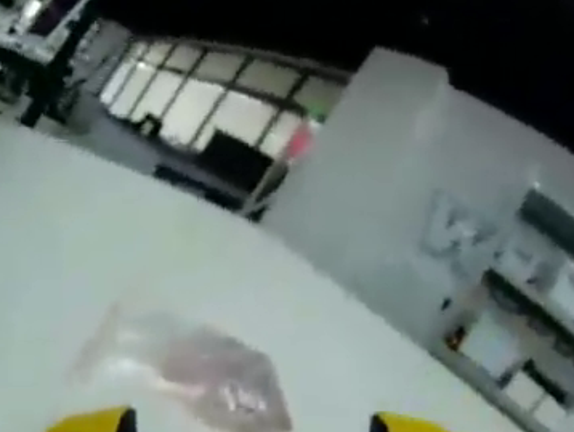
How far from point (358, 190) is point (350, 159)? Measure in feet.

about 0.9 ft

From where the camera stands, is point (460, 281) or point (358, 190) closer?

point (460, 281)

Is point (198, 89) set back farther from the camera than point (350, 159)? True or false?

true

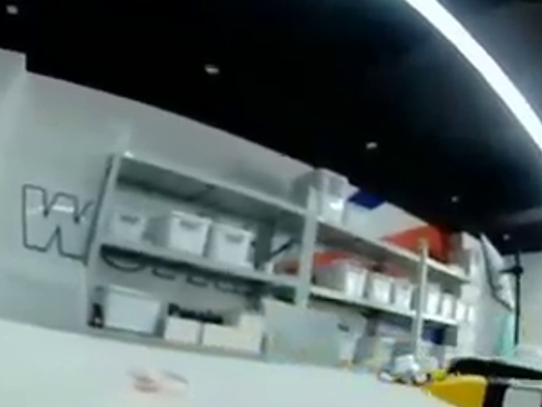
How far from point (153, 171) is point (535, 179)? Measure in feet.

about 12.5 ft

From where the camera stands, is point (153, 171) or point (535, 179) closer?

point (153, 171)

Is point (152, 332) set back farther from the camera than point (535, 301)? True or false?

false

